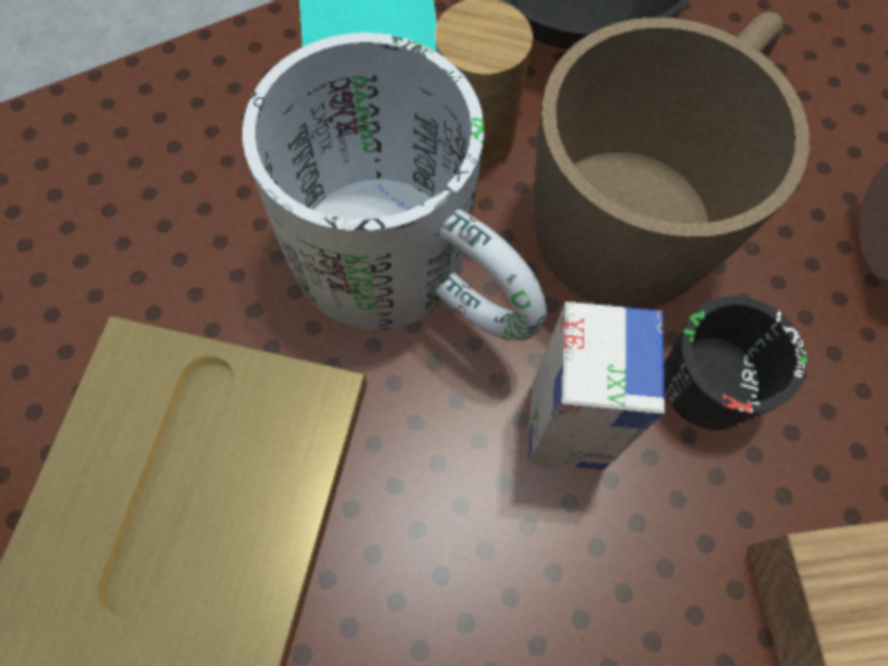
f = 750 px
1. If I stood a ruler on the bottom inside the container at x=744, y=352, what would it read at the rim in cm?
2.6
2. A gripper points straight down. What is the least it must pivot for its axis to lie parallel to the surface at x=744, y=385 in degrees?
90
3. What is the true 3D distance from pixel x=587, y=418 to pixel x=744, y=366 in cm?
9.5
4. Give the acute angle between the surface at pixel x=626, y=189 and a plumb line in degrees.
90
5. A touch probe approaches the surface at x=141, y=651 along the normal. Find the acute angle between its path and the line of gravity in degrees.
0
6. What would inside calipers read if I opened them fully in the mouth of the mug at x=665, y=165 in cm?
7.5
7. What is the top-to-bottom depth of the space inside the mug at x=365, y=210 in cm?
7.2
